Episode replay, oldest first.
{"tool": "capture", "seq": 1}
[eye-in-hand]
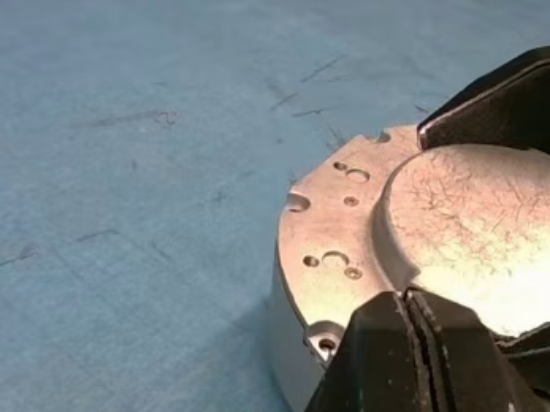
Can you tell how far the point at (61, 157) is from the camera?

Its depth is about 19 centimeters.

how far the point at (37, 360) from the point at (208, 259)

Straight line: 5 centimeters.

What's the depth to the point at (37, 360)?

13 centimeters or so.

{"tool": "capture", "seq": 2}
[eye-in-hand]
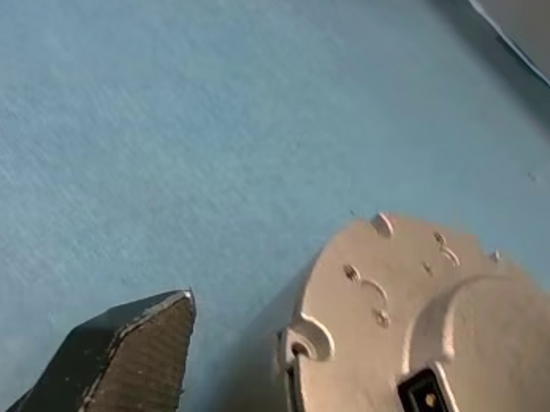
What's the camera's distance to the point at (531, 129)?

That's 36 centimeters.

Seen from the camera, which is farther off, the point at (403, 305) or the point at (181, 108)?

It's the point at (181, 108).

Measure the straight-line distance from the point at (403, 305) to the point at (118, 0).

It's about 14 centimeters.

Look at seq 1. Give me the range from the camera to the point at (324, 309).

It's roughly 11 centimeters from the lens.

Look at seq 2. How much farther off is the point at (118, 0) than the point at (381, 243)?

That's about 9 centimeters.

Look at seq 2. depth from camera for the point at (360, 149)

Looks like 23 centimeters.

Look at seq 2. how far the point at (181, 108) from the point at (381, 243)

9 centimeters or so.

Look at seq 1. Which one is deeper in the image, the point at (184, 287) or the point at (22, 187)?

My answer is the point at (22, 187).

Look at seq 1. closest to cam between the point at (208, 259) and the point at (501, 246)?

Going with the point at (501, 246).

